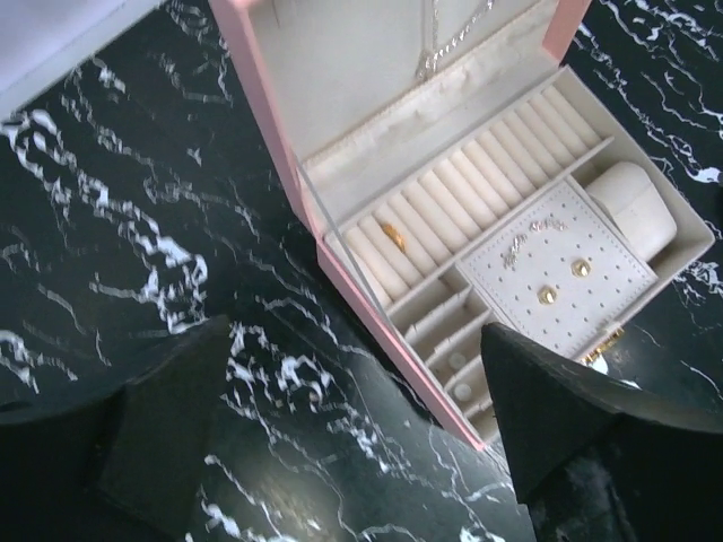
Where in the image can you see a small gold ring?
[392,236]

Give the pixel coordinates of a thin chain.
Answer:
(435,46)

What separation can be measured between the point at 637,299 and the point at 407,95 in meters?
0.208

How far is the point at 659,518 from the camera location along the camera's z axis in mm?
65

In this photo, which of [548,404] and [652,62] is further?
[652,62]

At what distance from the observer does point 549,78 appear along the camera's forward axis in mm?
324

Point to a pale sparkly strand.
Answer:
(521, 242)

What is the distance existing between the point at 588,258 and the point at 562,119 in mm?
110

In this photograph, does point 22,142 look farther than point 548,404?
Yes

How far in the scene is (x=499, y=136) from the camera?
327 millimetres

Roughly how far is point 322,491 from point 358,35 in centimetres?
30.9

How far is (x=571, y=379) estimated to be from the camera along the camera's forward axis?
0.309ft

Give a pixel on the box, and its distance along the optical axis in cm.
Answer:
(384, 328), 28.5 cm

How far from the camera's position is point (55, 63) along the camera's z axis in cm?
37.6

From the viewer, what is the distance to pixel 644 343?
1.243 ft

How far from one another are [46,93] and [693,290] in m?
0.592

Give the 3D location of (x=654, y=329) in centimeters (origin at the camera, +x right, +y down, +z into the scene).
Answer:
(25.5, 4.7, 38.2)

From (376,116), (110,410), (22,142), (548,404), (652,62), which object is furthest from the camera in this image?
(652,62)

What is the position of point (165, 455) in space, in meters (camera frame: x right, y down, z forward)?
(-0.045, 0.041, 0.100)

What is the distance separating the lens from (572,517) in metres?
0.088

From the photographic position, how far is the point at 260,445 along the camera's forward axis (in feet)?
1.109
